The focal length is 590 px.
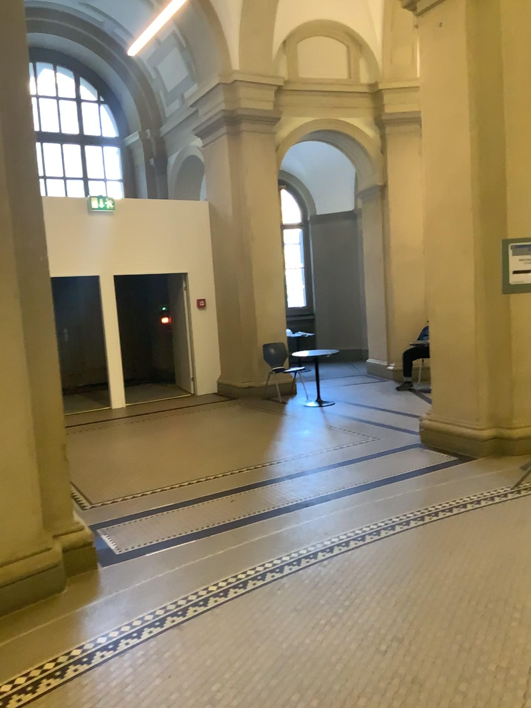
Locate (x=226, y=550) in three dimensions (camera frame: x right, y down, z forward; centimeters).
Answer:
(-23, 124, 357)

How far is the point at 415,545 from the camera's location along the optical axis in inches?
137

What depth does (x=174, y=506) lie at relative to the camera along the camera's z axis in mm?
4363

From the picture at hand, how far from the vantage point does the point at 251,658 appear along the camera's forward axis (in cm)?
249

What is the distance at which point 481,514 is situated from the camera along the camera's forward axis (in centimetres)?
387

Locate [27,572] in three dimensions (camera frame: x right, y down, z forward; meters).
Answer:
(-1.25, 1.19, 3.10)

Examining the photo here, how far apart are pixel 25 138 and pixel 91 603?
8.38ft

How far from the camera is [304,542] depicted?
142 inches

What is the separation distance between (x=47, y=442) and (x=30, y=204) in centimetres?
134

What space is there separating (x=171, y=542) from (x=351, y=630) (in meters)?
1.44

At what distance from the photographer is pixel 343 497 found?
4.34 m

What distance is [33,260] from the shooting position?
3291 millimetres

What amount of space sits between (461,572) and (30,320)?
2.68 metres

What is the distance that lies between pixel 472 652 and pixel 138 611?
1572mm

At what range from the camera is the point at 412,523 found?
381 cm

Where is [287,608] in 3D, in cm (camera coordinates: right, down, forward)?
(11, 128, 286)

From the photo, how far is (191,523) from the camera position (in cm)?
403
